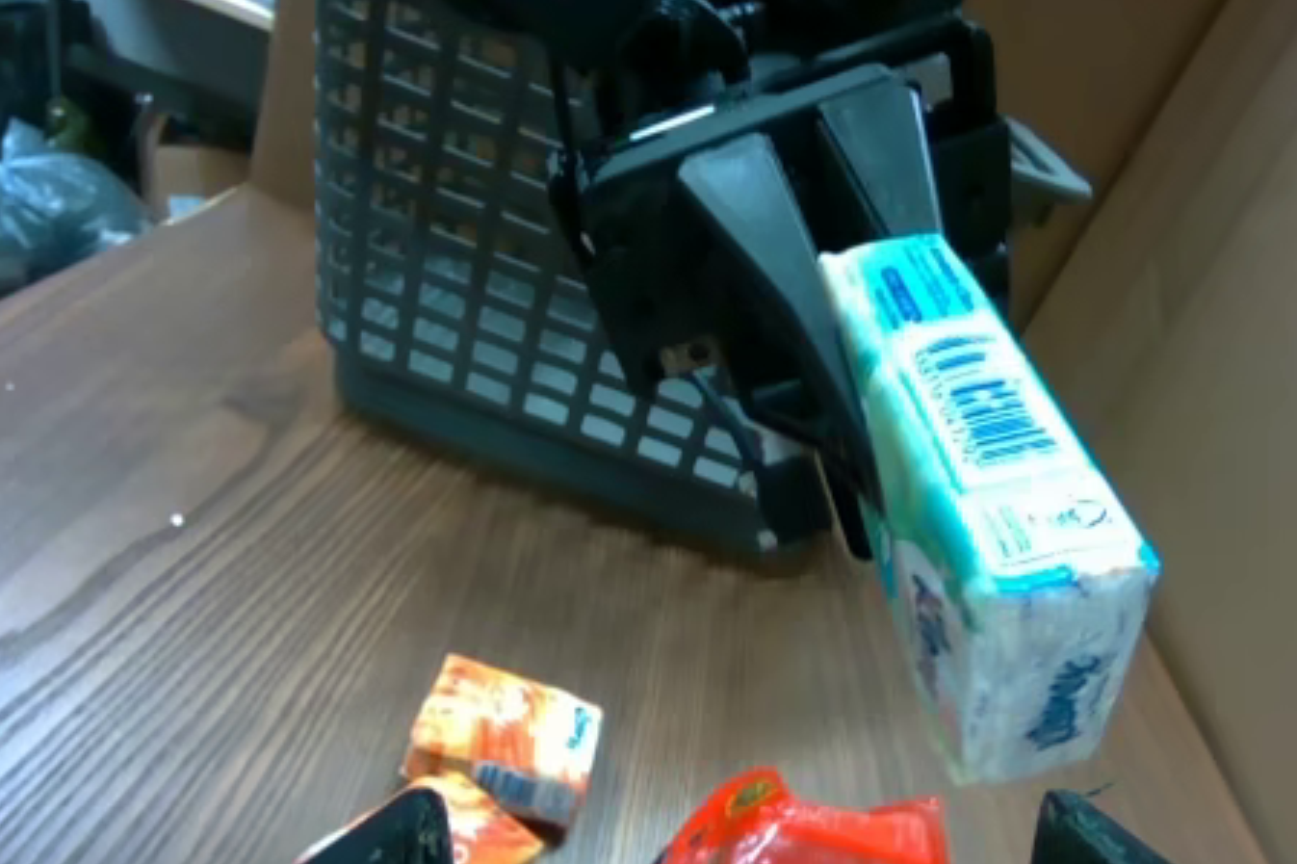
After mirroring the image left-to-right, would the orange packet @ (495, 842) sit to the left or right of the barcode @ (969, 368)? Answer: right
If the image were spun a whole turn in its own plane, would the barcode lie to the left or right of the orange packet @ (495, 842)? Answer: right
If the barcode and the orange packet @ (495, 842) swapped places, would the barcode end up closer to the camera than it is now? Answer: no
